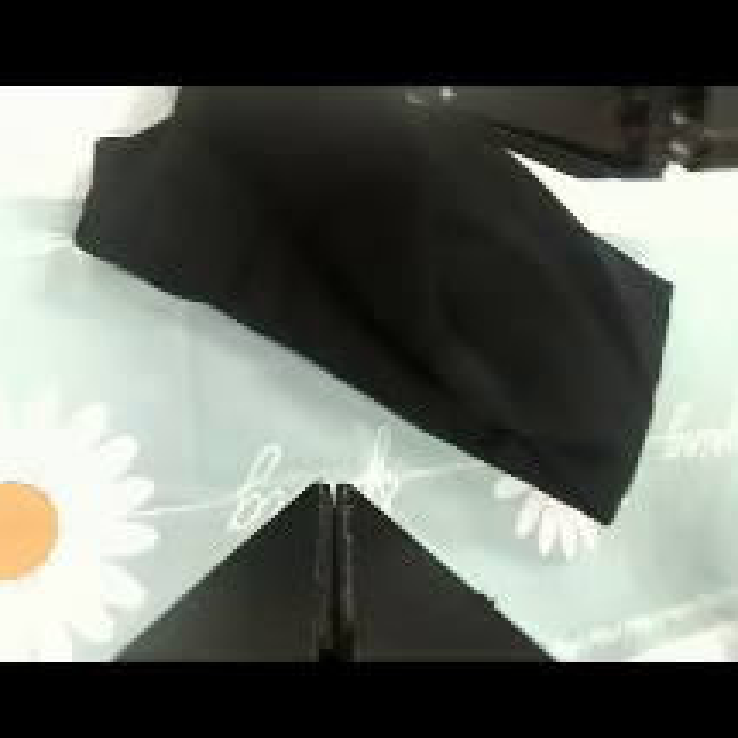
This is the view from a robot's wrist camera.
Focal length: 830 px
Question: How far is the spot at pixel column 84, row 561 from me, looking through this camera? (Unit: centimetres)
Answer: 33.4 centimetres

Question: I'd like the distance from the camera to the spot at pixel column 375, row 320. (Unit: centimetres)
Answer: 40.9 centimetres

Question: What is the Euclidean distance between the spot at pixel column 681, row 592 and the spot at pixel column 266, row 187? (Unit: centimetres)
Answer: 38.1 centimetres

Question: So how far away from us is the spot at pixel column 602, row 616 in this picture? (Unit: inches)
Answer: 19.8 inches

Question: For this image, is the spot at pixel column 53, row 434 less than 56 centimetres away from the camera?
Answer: Yes

